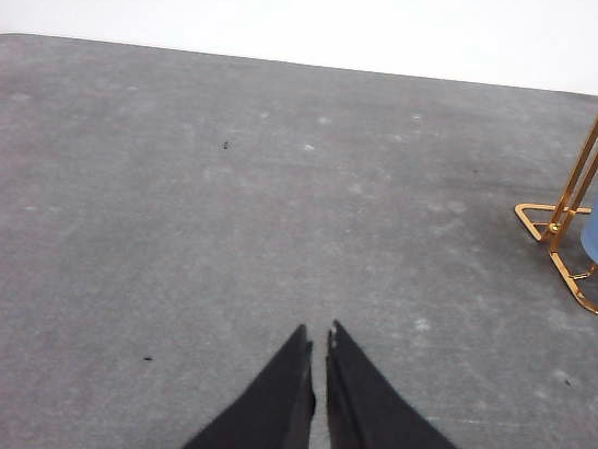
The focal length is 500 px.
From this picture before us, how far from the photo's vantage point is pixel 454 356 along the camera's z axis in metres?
0.272

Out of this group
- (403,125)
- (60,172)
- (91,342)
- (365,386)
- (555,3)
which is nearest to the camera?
(365,386)

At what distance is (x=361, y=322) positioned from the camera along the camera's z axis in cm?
28.7

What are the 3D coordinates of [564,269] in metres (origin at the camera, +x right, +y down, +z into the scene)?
(0.188, 0.032, 0.345)

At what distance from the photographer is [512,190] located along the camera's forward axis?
1.452ft

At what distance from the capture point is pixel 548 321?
0.992 feet

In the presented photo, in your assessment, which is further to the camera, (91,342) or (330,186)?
(330,186)

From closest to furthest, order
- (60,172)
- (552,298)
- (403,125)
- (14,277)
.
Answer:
(14,277) → (552,298) → (60,172) → (403,125)

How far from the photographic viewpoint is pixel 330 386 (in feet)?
0.354

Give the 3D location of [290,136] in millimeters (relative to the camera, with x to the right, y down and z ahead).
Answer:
(-9, -88, 493)

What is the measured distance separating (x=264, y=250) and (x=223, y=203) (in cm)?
6.5

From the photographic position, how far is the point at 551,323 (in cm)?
30.1

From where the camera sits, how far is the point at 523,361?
0.896ft

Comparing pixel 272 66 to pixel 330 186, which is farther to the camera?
pixel 272 66

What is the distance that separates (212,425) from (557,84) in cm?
76.7

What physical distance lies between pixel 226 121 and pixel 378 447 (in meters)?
0.460

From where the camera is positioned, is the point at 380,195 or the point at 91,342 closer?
the point at 91,342

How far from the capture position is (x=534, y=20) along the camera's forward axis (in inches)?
25.80

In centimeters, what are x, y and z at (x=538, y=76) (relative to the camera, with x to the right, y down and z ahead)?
(34.2, -21.2, 69.8)

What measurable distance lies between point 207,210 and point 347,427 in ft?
0.964

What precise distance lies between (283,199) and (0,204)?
7.71 inches

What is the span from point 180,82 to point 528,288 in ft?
1.450

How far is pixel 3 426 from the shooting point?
21.7 centimetres
